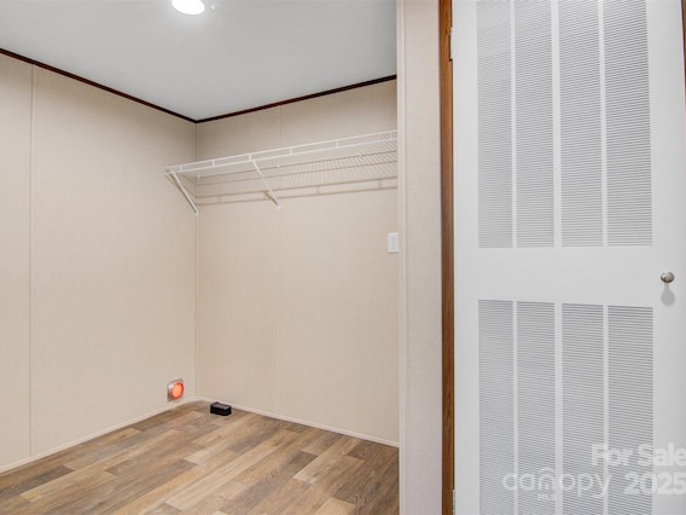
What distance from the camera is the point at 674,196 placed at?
1197 millimetres

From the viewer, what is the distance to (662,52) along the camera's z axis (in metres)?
1.21

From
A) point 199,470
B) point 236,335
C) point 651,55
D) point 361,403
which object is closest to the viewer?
point 651,55

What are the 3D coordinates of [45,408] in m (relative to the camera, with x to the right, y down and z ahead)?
(-1.82, 0.92, 2.35)

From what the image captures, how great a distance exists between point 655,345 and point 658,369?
7 centimetres

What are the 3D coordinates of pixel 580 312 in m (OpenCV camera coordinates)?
(0.76, 0.18, 1.30)

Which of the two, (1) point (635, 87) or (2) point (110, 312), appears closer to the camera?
(1) point (635, 87)

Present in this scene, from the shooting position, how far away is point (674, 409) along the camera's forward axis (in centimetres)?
120

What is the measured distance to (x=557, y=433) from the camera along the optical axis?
1.32m

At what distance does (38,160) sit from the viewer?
7.68ft

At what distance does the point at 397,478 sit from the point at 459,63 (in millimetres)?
2068

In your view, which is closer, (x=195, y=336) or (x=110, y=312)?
(x=110, y=312)

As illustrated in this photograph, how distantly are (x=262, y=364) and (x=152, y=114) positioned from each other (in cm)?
214

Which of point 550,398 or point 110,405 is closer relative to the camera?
point 550,398

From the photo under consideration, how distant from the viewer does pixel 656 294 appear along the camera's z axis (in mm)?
1213

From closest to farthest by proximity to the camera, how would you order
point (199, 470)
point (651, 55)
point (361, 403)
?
point (651, 55) → point (199, 470) → point (361, 403)

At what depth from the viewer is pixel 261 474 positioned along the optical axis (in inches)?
86.8

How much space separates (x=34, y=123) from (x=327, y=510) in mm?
2741

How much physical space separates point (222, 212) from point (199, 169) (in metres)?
0.38

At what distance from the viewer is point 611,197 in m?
1.26

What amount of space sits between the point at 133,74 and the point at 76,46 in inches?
14.6

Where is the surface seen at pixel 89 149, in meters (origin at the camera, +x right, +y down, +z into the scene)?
(-1.72, -0.73, 2.62)

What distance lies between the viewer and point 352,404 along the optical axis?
8.91ft
